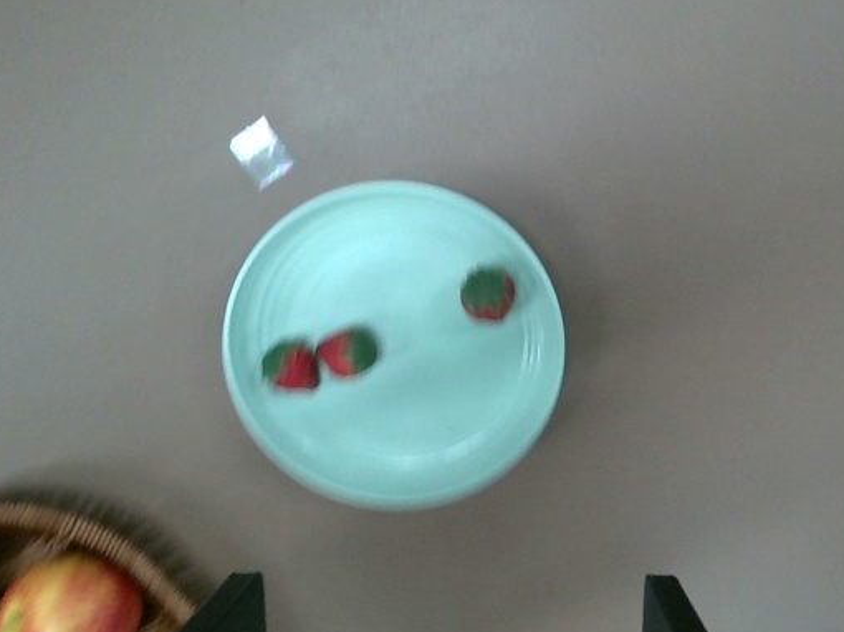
wrist-cam vertical offset from the gripper's centerline to the small pale scrap at pixel [265, 158] (cm; positive means down) ... -15.1
forward gap from the fingertips along the approach axis to the strawberry at pixel [290, 368] (cm) ... 21.1
range to the brown wicker basket at pixel [19, 530] from gripper tips (cm) ... 36.4
move to the mint-green plate at pixel [455, 397] in tool frame (cm; use signs: + is right and down and forward) ... (-1.6, -0.8, 24.4)
